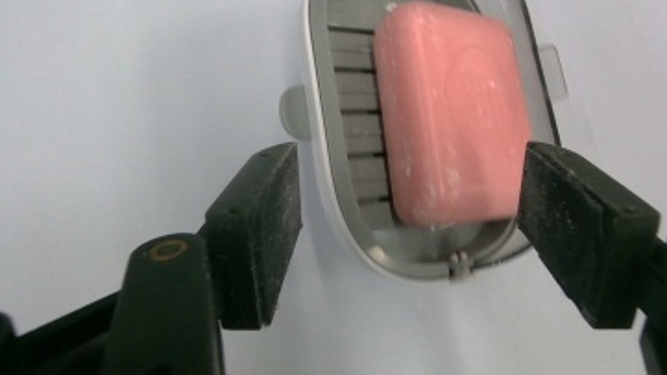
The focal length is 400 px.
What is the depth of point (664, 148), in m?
0.190
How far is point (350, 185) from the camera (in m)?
0.125
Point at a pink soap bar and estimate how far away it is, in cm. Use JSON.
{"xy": [449, 85], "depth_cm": 13.4}
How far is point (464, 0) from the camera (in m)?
0.169
